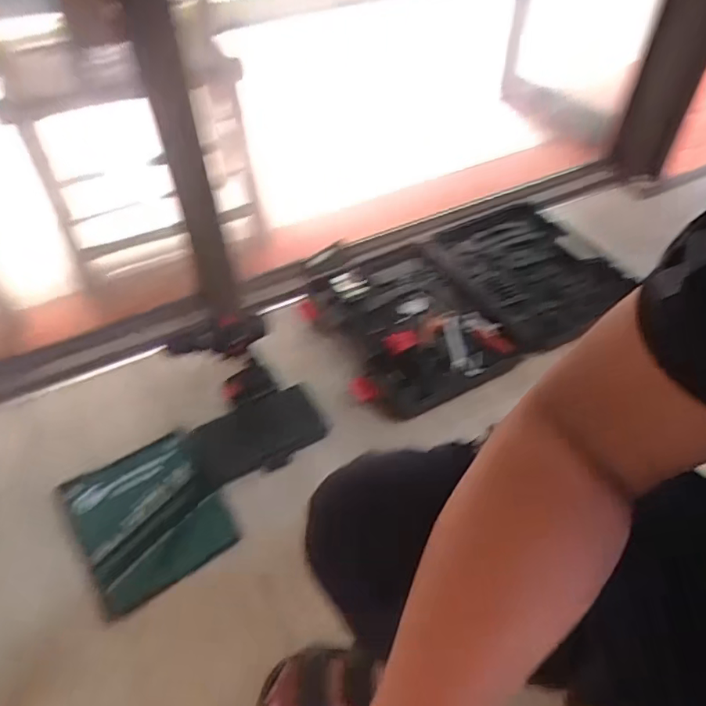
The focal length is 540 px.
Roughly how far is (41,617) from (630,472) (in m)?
0.829

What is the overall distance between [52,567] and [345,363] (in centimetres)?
59.7

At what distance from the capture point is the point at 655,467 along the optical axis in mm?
302

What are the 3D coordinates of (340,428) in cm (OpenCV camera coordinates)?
(-2.3, 13.4, 96.6)

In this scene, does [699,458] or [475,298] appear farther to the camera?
[475,298]

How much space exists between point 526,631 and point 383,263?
99.5cm

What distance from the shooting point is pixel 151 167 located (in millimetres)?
1209

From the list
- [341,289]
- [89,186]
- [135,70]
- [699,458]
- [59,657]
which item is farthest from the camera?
[89,186]

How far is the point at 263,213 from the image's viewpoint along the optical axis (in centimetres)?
130.0

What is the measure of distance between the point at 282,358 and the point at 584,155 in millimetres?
1019

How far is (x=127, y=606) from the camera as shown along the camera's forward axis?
0.811m

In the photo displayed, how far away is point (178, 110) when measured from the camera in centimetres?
88.3

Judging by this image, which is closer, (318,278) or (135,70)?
(135,70)

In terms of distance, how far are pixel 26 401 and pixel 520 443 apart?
0.972 meters

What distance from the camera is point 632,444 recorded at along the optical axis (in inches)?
12.08

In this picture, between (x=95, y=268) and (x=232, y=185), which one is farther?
(x=232, y=185)

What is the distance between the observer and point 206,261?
3.841ft

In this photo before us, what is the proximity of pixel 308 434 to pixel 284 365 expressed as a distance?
170mm

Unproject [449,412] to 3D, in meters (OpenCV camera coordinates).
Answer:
(0.178, 0.109, 1.004)

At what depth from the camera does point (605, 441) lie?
1.026 ft

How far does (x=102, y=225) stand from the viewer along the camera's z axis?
4.568 ft

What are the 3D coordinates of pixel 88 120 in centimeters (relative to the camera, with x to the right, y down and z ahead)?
(-54.2, -47.6, 111.8)

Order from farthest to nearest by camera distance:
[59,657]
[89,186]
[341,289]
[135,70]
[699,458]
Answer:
[89,186], [341,289], [135,70], [59,657], [699,458]
